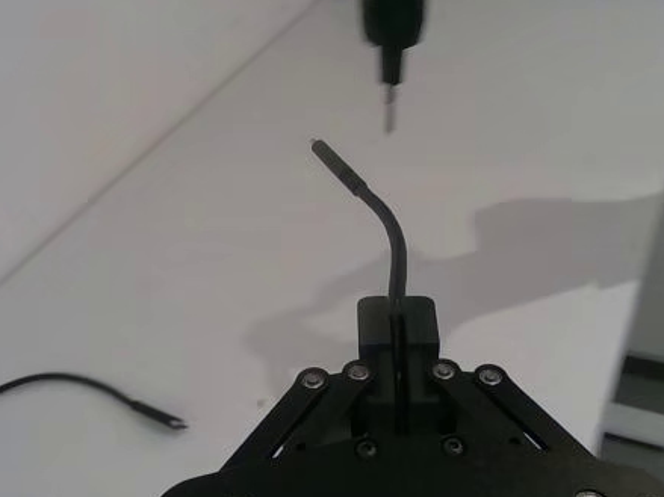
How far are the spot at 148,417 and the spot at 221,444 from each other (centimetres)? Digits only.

5.7

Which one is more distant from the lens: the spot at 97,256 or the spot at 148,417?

spot at 97,256

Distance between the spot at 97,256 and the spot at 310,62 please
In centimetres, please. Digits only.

34.6

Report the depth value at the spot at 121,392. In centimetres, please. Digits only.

37.4

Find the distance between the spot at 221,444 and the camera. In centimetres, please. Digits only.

32.1

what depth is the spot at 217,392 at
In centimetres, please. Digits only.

35.1

